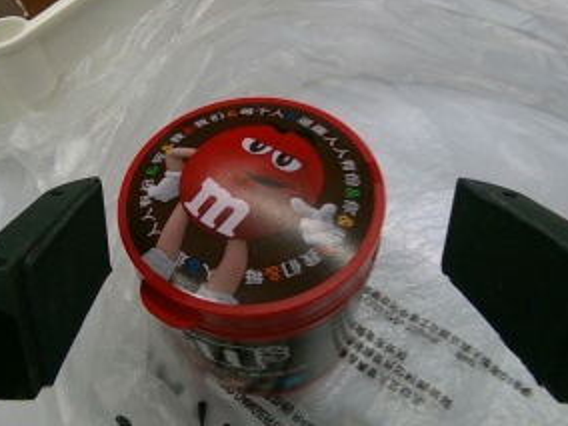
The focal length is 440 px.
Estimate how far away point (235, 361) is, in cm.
11.0
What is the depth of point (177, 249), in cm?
9.6
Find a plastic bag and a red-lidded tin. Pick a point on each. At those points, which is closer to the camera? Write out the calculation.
Plastic bag: at (477, 51), depth: about 20.7 cm
Red-lidded tin: at (251, 211), depth: about 9.8 cm
Compare the depths: 9.8 < 20.7
Closer to the camera: red-lidded tin
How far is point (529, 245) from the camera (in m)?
0.07
